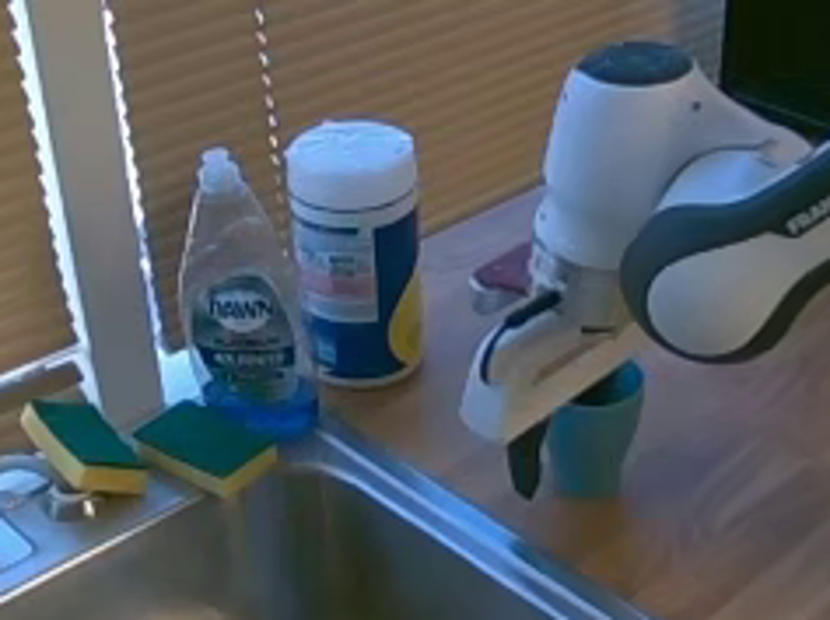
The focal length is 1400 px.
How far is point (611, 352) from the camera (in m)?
0.990
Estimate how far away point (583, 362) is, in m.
0.964
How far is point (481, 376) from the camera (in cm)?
91.5
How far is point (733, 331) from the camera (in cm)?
77.8
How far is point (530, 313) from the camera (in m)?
0.904
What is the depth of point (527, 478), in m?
1.018
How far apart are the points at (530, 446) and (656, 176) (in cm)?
23.4
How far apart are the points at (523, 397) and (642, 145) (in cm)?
18.9
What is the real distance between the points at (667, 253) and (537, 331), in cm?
15.8
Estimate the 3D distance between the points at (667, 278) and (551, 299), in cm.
14.9
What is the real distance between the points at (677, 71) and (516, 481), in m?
0.344
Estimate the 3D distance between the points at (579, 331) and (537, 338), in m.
0.040
